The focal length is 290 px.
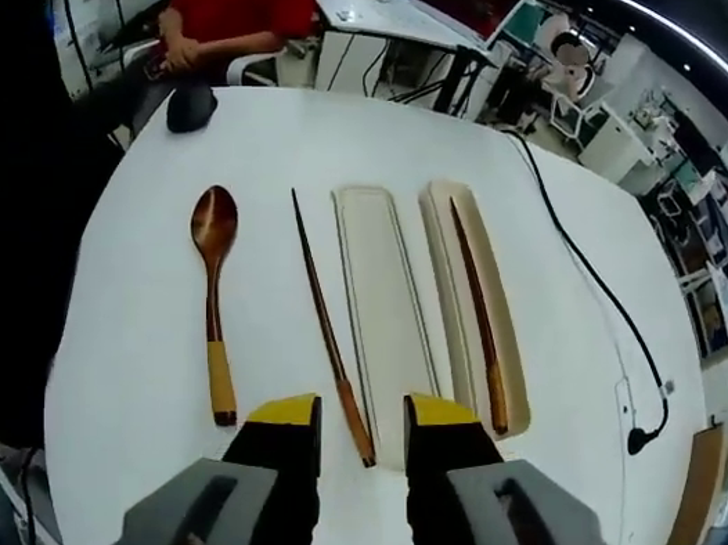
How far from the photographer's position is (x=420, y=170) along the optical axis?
31.6 centimetres

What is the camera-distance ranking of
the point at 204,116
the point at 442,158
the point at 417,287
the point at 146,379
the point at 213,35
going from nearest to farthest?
1. the point at 146,379
2. the point at 417,287
3. the point at 204,116
4. the point at 442,158
5. the point at 213,35

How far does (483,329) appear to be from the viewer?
0.707 ft

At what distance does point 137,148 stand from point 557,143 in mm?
3568

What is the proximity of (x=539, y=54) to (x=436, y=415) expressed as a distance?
1.919 meters

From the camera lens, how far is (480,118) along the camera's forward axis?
1887 millimetres

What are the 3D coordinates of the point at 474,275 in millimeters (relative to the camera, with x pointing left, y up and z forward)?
(-91, -3, 231)

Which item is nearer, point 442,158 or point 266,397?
point 266,397

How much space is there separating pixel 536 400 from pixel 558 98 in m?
2.139

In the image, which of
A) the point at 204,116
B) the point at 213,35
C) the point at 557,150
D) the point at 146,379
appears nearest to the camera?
the point at 146,379

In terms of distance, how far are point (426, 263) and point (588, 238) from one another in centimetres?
32.1

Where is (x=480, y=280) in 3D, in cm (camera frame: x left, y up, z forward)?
(-9.7, -0.7, 23.0)

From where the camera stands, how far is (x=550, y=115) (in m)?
1.610

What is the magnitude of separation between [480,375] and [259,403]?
0.157 m

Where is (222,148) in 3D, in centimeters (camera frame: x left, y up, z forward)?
(15.0, 13.1, 26.5)

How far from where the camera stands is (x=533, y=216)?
0.337 metres

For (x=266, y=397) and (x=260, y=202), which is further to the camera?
(x=260, y=202)

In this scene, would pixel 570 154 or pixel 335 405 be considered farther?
pixel 570 154

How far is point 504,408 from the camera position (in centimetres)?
18.3

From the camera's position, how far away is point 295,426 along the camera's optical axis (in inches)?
3.26

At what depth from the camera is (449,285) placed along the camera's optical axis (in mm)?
231

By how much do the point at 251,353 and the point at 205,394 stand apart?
4.3 centimetres

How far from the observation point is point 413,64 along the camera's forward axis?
6.528ft
